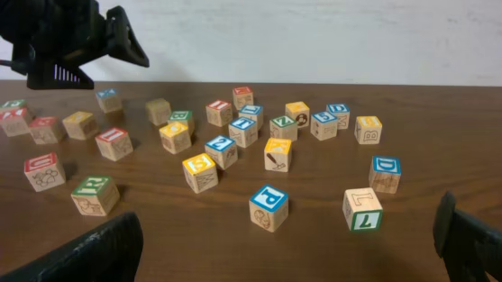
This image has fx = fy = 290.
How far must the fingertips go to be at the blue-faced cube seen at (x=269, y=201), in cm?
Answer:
19.6
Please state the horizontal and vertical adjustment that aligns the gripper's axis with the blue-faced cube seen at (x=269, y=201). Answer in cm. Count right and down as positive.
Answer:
[-1.7, 11.0]
